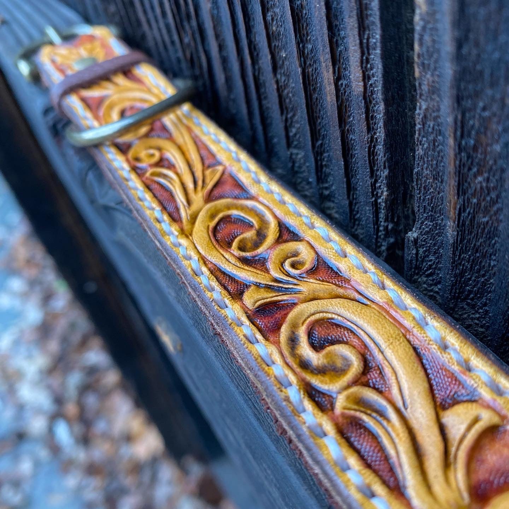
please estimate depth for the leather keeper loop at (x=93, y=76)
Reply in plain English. It's roughly 29.3cm from the lens.
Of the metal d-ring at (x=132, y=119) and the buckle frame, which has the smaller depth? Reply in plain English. The metal d-ring is in front.
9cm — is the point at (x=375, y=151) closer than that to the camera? No.
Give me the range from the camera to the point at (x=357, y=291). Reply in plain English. 21.4cm, roughly.
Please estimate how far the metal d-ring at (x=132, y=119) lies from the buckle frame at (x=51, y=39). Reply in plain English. 8.3cm
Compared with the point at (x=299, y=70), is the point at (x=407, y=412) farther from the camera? No.
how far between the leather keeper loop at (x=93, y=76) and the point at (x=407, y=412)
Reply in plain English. Approximately 17.7cm.
